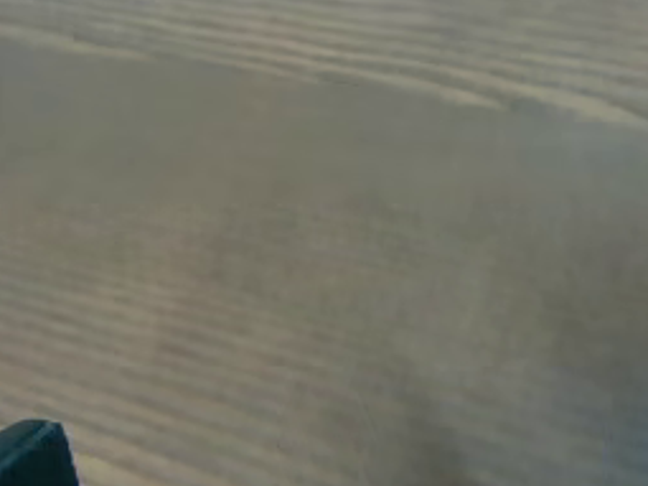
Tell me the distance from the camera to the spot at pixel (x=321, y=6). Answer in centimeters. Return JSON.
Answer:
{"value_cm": 37.5}
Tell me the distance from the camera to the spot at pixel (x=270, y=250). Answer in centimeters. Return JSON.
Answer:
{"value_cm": 29.1}
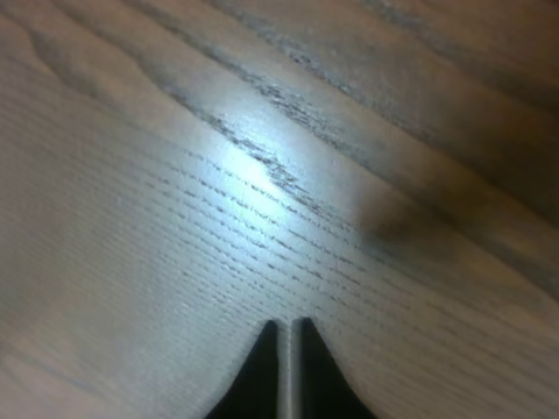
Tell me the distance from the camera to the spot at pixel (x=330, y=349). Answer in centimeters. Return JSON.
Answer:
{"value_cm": 13.5}
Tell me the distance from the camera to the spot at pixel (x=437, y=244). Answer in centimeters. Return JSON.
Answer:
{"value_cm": 10.2}
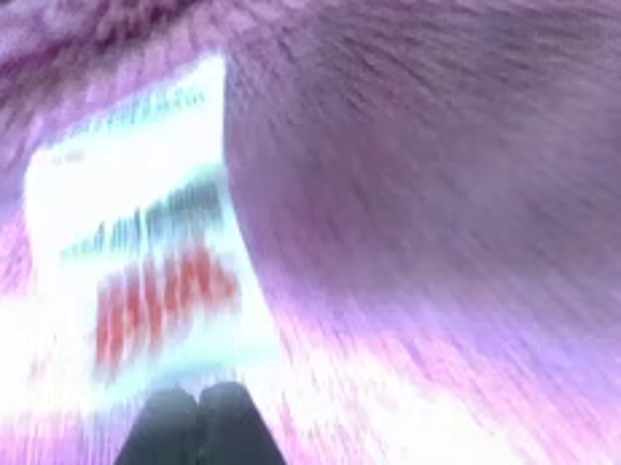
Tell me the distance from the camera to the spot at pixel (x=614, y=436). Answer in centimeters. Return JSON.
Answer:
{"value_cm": 17.5}
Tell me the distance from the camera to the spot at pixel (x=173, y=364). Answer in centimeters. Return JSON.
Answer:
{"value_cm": 13.6}
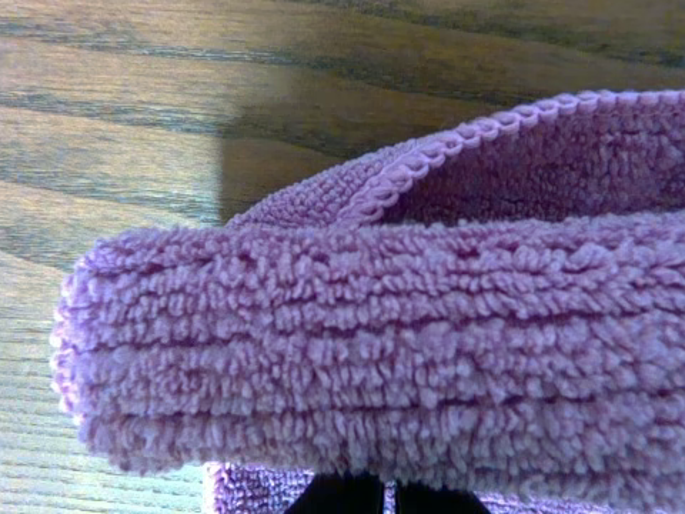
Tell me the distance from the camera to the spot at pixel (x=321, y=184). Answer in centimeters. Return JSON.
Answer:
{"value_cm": 7.0}
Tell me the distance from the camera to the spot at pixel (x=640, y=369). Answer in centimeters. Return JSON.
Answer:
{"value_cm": 4.5}
